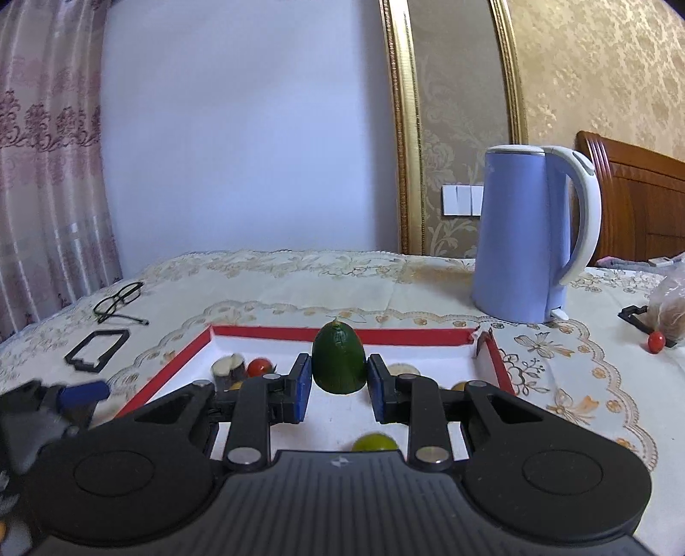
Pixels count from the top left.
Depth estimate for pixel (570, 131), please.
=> around 77.1 cm
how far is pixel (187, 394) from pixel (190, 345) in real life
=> around 28.2 cm
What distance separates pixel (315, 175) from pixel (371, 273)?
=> around 54.0 cm
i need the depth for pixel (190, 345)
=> around 33.2 cm
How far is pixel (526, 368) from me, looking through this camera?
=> around 28.8 cm
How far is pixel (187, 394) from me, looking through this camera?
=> around 8.1 cm
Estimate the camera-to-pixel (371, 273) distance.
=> around 60.6 cm
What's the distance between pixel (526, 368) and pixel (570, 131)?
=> around 96.7 cm
